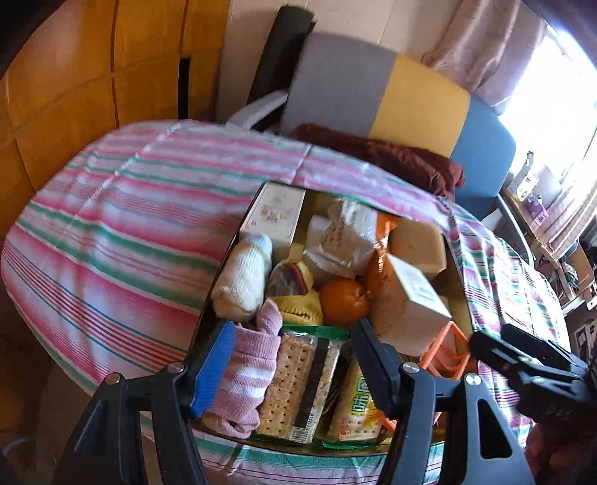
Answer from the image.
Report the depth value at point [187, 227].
~10.4in
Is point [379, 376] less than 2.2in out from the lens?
no
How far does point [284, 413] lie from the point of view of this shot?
~5.6in
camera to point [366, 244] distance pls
~7.6in
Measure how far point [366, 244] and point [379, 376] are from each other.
~5.5in
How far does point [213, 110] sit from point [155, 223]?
~46.7in
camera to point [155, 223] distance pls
~10.1in
